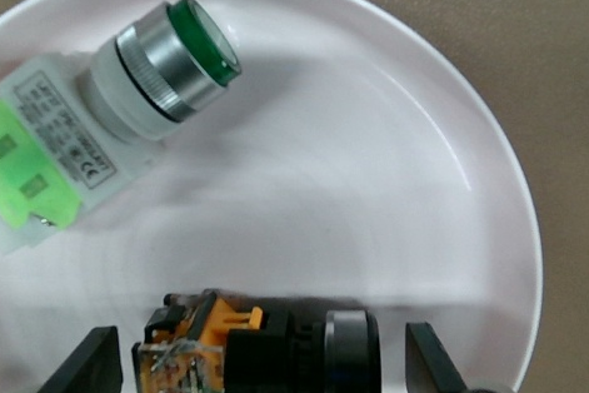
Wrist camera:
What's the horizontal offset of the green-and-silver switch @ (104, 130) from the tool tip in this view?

3.5 cm left

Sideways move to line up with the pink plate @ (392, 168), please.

3.9 cm right

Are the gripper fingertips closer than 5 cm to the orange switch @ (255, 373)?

yes

